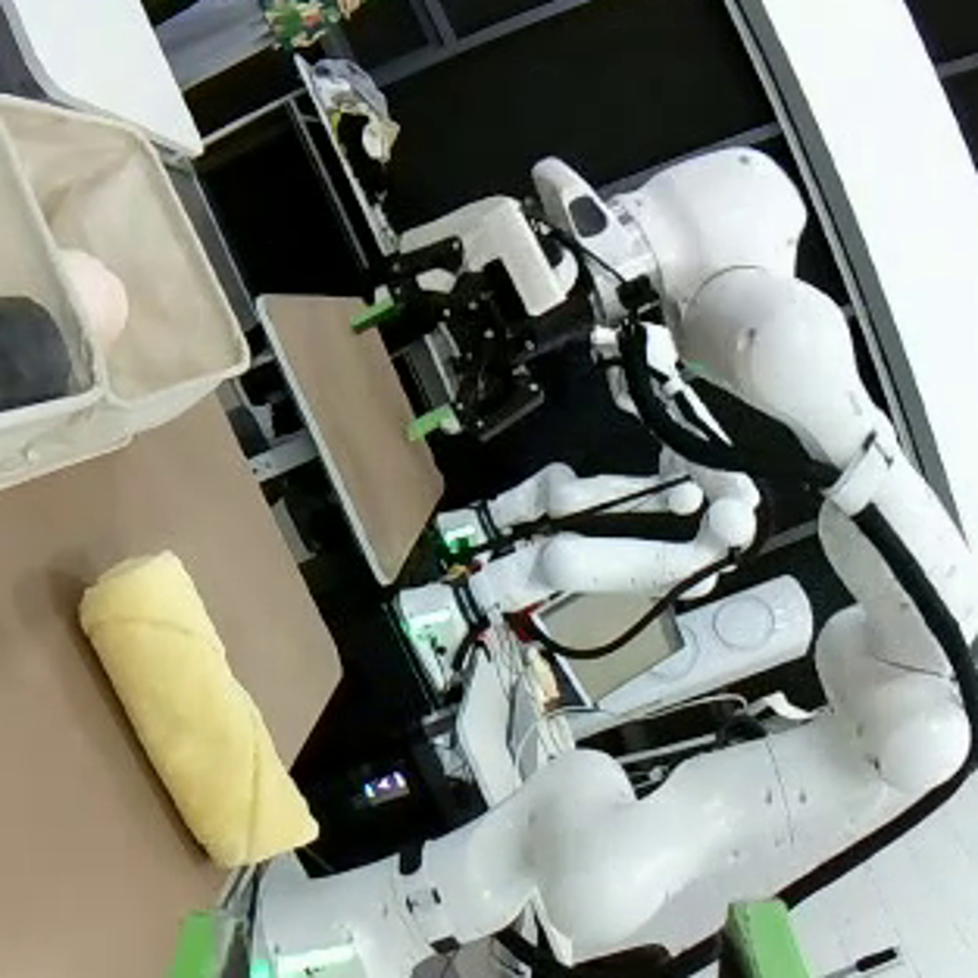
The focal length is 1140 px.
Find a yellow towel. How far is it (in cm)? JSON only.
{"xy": [207, 738], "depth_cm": 71.5}
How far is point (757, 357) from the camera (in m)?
0.766
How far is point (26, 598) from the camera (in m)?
0.658
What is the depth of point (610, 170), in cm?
390.5
